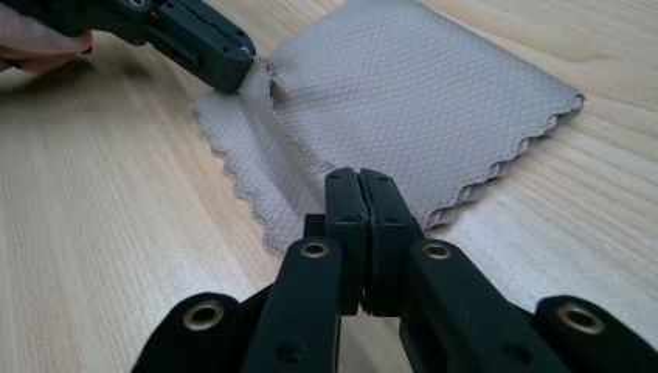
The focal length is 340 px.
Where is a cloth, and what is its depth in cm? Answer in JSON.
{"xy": [387, 94], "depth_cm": 14.3}
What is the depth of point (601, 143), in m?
0.12
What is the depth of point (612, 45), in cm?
14.8
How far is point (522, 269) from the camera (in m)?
0.10
